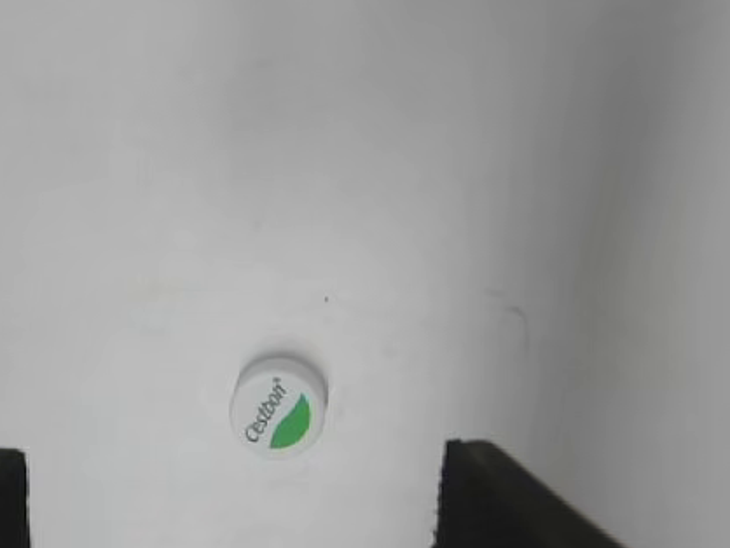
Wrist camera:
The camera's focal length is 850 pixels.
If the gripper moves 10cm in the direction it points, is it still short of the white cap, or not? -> yes
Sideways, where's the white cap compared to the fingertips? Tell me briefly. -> Laterally, the white cap lies away from the gripper tips by 1.7cm right.
